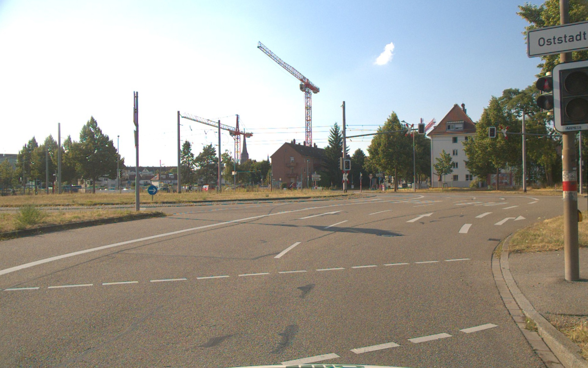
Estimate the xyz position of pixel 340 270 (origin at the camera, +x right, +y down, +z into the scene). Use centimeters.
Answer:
(72, 149, 858)

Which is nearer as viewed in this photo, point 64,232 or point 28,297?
point 28,297

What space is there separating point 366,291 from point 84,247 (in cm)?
752

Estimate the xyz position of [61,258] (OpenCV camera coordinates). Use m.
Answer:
(-4.74, 1.47, 9.86)

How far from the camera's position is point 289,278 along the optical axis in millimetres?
7801

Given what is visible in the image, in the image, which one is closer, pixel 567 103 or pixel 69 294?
pixel 69 294

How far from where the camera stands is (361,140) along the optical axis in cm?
5334

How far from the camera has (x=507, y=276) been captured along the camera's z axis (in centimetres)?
819

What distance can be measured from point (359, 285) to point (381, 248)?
4.22 m

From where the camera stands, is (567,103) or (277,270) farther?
(567,103)

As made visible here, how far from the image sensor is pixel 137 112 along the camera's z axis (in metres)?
21.4

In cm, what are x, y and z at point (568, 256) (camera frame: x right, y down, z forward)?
(523, 139, 960)

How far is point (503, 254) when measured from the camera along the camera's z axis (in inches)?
402

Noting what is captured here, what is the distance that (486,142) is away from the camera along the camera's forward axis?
60319 millimetres

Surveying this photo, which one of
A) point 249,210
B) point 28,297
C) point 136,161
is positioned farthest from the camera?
point 249,210

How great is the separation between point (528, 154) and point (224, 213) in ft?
170

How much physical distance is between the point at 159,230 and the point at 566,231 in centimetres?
1157

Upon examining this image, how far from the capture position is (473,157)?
249ft

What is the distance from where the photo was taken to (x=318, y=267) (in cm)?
890

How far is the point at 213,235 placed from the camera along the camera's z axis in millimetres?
14088

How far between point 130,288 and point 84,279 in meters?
1.07

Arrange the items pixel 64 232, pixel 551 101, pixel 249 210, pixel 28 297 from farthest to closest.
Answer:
pixel 551 101, pixel 249 210, pixel 64 232, pixel 28 297

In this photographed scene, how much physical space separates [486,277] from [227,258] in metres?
4.93
